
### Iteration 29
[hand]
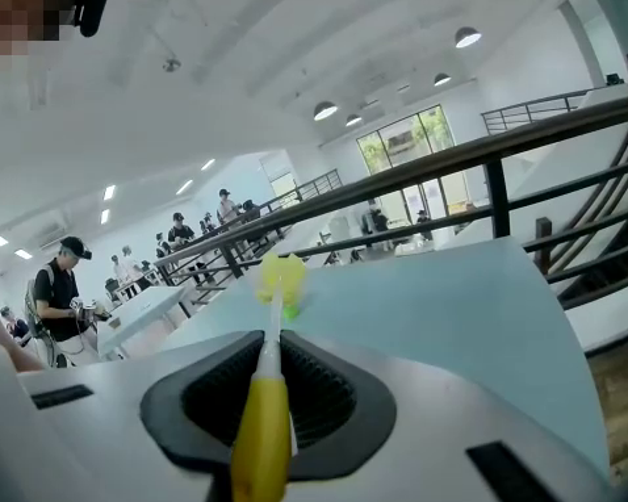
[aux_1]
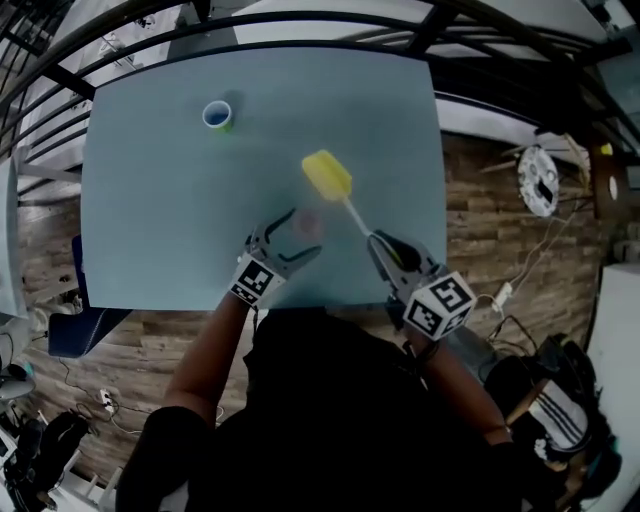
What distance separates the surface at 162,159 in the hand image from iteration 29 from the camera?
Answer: 2.51 meters
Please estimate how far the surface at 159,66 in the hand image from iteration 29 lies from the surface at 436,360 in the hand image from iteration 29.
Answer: 3.78 meters

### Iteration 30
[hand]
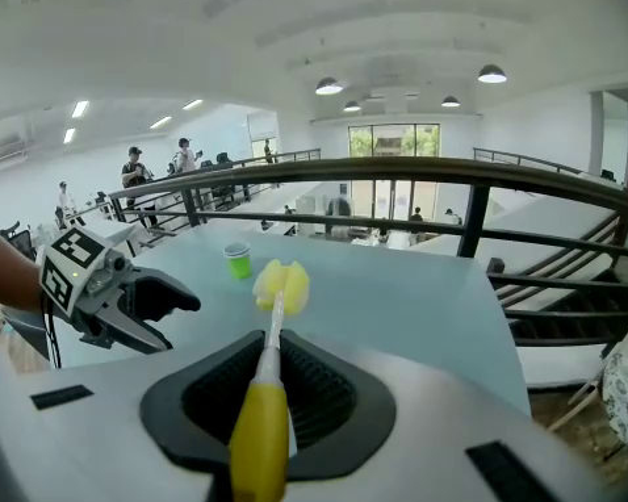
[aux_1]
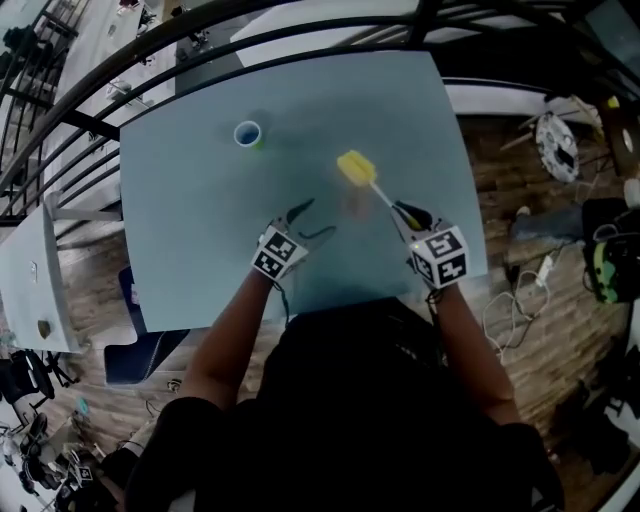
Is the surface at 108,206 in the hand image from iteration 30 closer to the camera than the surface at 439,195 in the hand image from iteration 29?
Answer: Yes
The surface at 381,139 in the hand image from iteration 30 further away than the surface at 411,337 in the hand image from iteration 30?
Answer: Yes
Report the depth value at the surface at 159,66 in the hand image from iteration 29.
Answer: 1.53 meters
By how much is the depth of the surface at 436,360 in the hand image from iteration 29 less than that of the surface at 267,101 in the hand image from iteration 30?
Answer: 3.71 meters
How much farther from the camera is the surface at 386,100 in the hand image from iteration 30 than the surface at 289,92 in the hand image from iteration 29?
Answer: 1.04 meters
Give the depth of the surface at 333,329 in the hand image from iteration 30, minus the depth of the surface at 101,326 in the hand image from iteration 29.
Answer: -0.77 meters
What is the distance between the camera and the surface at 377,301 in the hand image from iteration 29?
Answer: 0.53 meters
